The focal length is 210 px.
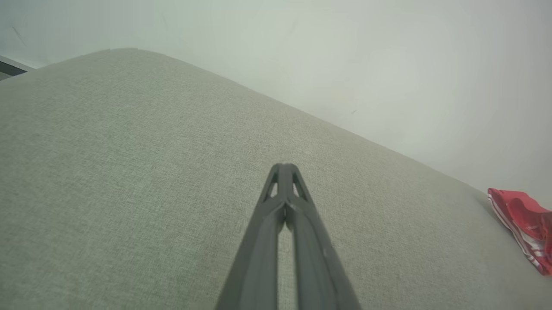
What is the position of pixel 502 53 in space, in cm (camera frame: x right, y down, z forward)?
(60.8, -29.9, 52.2)

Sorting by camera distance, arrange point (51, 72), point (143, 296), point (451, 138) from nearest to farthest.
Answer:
point (143, 296) → point (51, 72) → point (451, 138)

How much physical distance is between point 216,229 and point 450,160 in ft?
2.85

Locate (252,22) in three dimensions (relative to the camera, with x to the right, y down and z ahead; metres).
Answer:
(-0.066, -0.367, 0.531)

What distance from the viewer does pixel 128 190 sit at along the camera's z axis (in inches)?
7.06

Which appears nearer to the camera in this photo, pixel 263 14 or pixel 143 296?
pixel 143 296

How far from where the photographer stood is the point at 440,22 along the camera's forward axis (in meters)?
0.50

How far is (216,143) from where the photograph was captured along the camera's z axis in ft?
0.84

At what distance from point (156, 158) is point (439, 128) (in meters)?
0.80

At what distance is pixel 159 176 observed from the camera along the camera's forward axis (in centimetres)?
19.9

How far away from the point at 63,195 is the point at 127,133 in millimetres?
89

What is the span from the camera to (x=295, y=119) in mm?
396

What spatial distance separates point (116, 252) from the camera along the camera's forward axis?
0.15 m

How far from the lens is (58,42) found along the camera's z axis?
576 mm

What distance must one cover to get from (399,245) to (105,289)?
289mm

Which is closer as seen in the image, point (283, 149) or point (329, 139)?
point (283, 149)

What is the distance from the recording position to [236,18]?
0.53 m

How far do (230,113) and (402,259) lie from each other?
303 mm

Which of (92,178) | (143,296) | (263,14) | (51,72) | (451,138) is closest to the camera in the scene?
(143,296)

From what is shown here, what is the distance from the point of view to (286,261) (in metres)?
0.19

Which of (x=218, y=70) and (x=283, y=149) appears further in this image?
(x=218, y=70)

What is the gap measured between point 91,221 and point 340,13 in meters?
0.63

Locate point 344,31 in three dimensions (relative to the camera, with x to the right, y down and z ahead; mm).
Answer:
(173, -344, 529)
